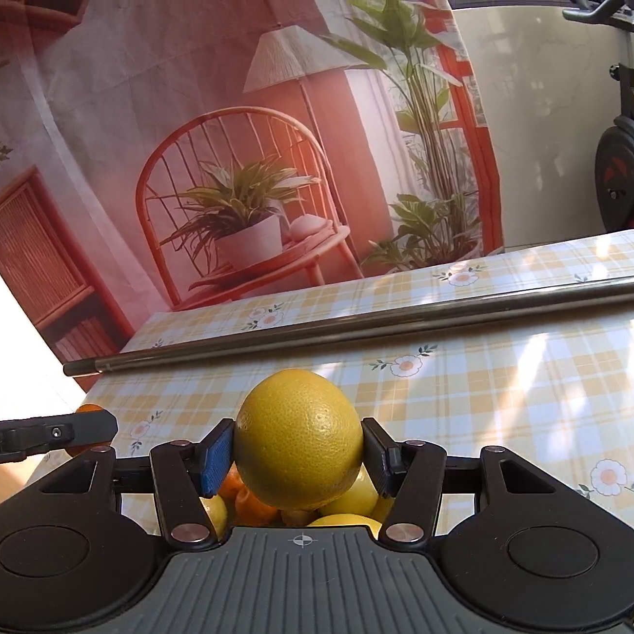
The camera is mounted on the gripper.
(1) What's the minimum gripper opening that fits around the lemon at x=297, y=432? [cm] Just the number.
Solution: 4.4
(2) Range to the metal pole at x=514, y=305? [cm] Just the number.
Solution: 31.8
